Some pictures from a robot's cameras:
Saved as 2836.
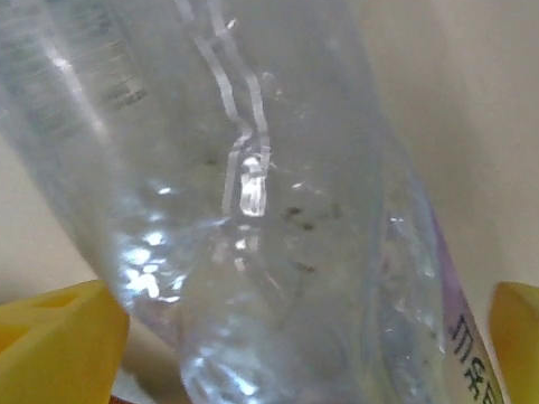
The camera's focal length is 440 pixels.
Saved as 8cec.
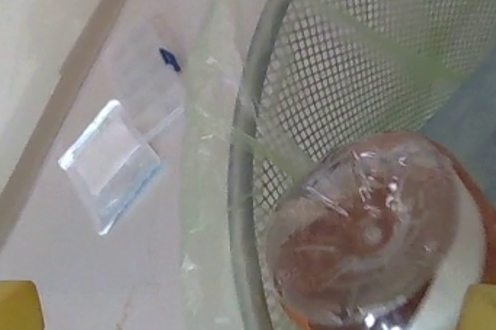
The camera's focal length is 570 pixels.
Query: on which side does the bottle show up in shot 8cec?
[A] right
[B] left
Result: [A]
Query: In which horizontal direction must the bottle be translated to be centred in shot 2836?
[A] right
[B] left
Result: [A]
